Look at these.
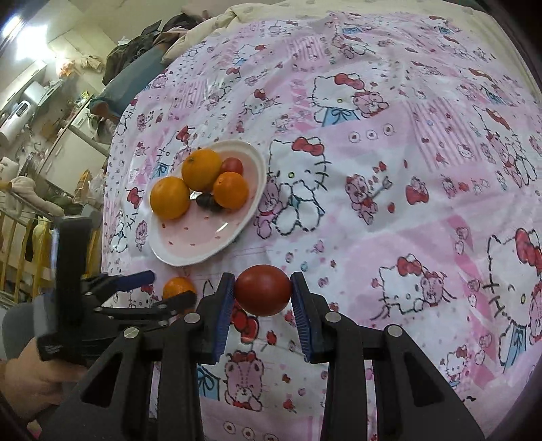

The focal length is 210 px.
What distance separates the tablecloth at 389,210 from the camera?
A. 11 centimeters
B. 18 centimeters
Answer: B
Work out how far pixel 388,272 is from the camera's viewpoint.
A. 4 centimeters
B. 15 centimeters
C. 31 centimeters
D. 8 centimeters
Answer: B
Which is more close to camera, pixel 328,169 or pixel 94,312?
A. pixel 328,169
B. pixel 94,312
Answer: B
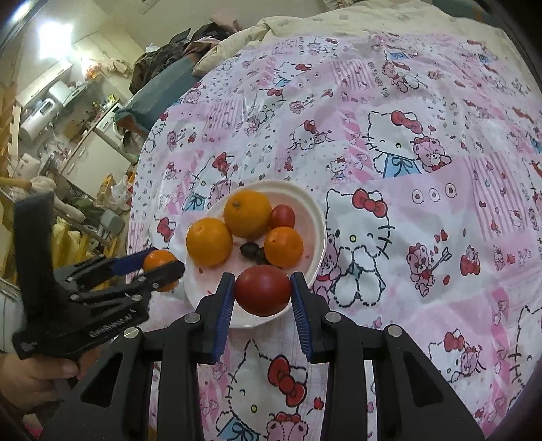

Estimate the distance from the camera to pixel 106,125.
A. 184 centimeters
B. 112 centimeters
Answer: A
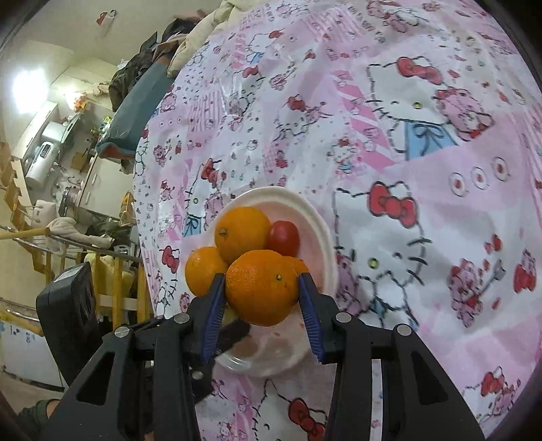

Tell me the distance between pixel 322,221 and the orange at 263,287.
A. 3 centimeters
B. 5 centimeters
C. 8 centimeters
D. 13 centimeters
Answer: C
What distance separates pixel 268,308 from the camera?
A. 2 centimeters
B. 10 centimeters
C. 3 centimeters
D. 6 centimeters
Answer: B
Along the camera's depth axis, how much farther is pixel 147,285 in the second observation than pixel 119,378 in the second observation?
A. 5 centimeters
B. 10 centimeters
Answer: B
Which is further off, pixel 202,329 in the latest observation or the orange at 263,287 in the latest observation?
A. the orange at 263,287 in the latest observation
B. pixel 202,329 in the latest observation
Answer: A
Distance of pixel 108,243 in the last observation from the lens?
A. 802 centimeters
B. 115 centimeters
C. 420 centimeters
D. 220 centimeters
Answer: B
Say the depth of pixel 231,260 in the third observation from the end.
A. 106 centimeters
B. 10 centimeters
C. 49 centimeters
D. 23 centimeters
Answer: D
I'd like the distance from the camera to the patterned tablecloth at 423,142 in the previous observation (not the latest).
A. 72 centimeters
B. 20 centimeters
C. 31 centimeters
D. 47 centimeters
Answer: B
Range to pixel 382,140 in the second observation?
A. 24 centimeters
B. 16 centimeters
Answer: A
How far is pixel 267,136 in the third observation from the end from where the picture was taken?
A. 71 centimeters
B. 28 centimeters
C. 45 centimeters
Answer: B
